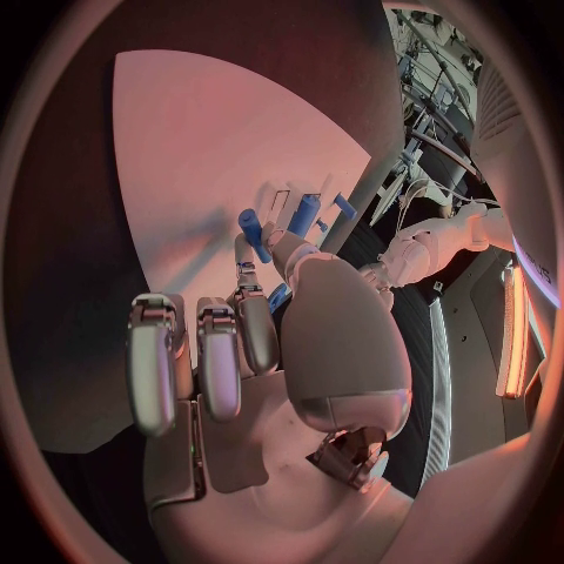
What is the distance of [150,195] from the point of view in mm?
67

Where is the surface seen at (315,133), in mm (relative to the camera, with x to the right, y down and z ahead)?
(36, -114, 126)

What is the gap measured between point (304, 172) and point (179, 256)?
14.1 cm

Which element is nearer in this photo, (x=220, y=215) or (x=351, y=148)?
(x=220, y=215)

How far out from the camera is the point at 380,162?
34.1cm

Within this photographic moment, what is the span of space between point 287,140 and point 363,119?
6.04 inches

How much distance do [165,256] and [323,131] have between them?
17.1 centimetres

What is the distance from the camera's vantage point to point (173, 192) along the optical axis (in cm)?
7.7

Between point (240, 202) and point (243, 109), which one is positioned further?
point (240, 202)

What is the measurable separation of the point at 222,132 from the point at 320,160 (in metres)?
0.124

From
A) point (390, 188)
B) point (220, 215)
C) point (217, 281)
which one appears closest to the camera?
point (220, 215)

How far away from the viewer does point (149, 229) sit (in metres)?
0.078

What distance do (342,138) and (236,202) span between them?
0.151m

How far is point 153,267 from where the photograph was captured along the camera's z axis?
0.096 meters

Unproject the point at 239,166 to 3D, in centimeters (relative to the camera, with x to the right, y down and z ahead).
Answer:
(-2.8, -6.5, 10.0)

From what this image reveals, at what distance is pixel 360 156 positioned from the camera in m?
0.227

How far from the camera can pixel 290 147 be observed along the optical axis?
4.70 inches

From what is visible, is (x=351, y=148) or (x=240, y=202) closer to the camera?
(x=240, y=202)

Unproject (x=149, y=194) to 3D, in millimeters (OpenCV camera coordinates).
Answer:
(-72, -39, 66)

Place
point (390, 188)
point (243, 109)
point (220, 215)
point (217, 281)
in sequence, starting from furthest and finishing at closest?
point (390, 188) → point (217, 281) → point (220, 215) → point (243, 109)

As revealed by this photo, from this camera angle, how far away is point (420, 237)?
29.1 cm

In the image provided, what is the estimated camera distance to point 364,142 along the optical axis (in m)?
0.208
